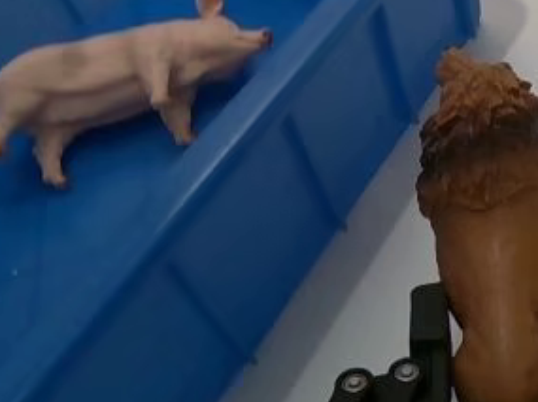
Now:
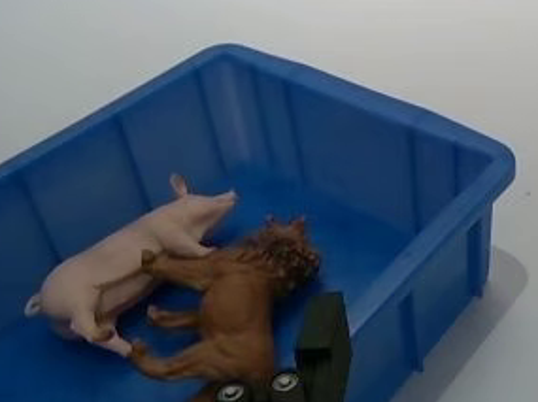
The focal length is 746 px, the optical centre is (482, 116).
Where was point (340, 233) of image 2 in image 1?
[302, 1]
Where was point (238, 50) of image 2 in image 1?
out of view
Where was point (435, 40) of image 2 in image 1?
out of view
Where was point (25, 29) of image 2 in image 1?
out of view
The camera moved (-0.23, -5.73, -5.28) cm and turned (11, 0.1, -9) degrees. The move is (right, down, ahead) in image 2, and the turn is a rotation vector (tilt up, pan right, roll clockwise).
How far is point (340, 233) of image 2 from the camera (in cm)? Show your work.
In image 1: (302, 1)
Lens distortion: small
Without the rotation = (302, 1) rotated by (-11, -0.1, 9) degrees = (312, 118)
Shift in y = 118 − 233 = -115 px
Pixels from centre = 118 − 116 = 2 px
Depth = (focal length × move down − pixels from centre × move ahead) ÷ shift = (746 × (-5.73) − 2 × (-5.28)) ÷ (-115) = (-4274.58 − (-10.56)) ÷ (-115) = -4264.02 ÷ (-115) = 37.1 cm
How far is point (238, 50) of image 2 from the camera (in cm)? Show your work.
In image 1: out of view, so can't triangulate
Estimated depth ≈ 37.5 cm
